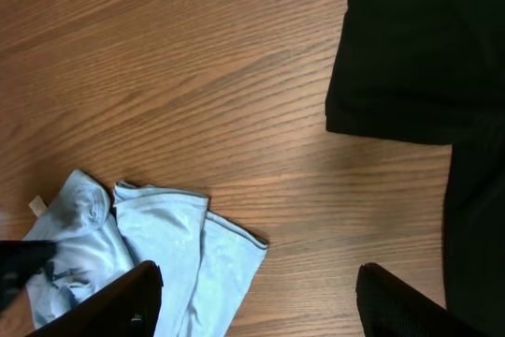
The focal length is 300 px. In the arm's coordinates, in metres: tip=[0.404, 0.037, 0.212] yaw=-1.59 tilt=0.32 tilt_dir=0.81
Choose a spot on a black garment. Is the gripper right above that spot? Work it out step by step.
Black garment: at (446, 76)
Going straight down, the gripper lands at: (311, 156)
Gap right in the picture ≈ 0.111 m
Gap up in the picture ≈ 0.075 m
Picture right, in the arm's axes = (cos(yaw), sin(yaw)) = (cos(-1.59), sin(-1.59)) = (-0.019, -1.000)
Picture up, in the arm's axes = (-sin(yaw), cos(yaw)) = (1.000, -0.019)
Move = gap right · picture right + gap up · picture up = 0.111 · (-0.019, -1.000) + 0.075 · (1.000, -0.019) = (0.073, -0.112) m
New position = tip + move = (0.404, 0.037) + (0.073, -0.112) = (0.477, -0.075) m
Length of the move = √(0.073² + (-0.112)²) = 0.134 m
Lined up (within 0.02 m)? 0.134 ≥ 0.02, so no
